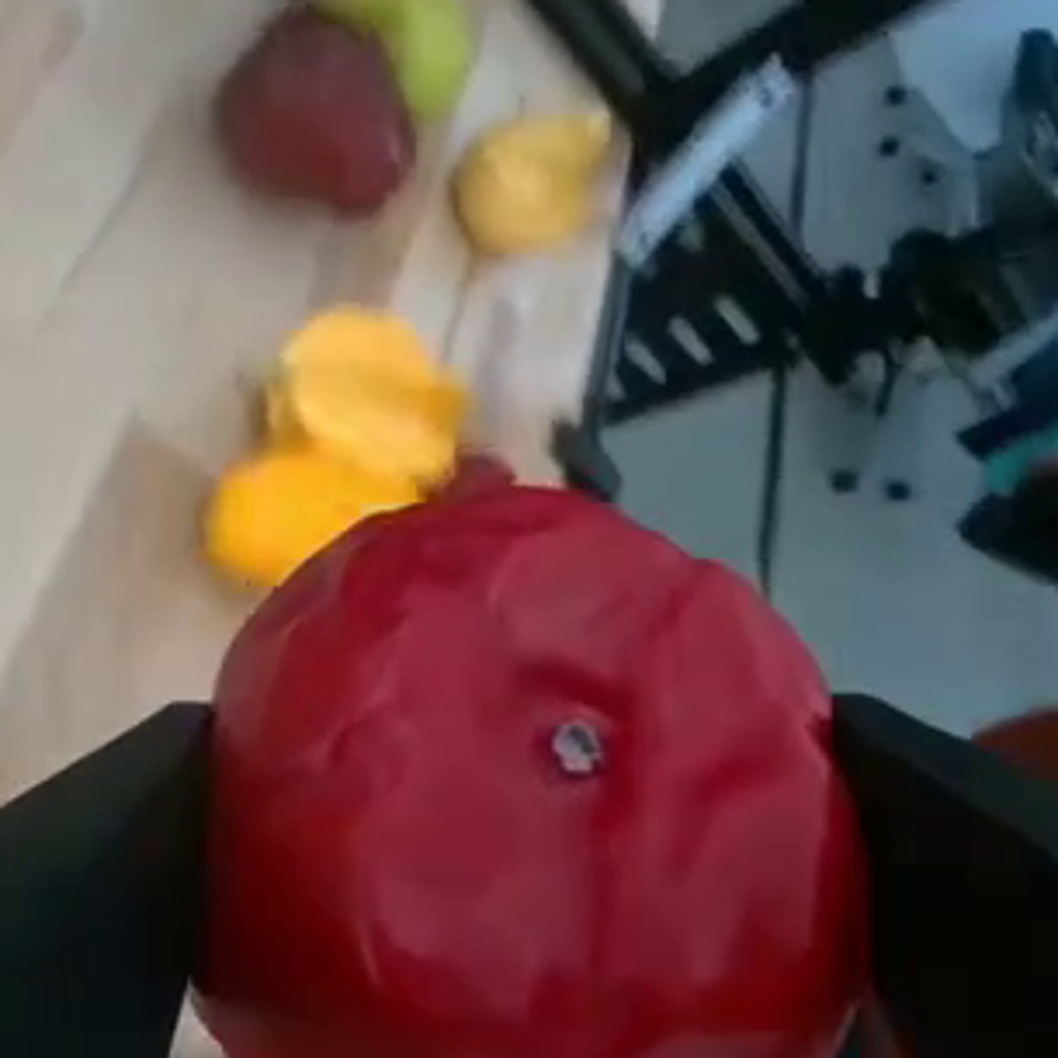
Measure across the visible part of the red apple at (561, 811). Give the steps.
Physical size ~ 5.1 cm
Edge pixels: (213, 811), (851, 811)
Size in pixels = 851 - 213 = 638 px
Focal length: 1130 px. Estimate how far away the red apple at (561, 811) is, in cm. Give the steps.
Depth = focal length * physical size / size in pixels = 1130 * 5.1 / 638 = 9.0 cm
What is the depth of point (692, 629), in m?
0.09
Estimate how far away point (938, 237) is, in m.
0.84
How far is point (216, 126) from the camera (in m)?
0.48
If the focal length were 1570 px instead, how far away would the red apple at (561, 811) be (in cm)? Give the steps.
Depth = focal length * physical size / size in pixels = 1570 * 5.1 / 638 = 12.6 cm
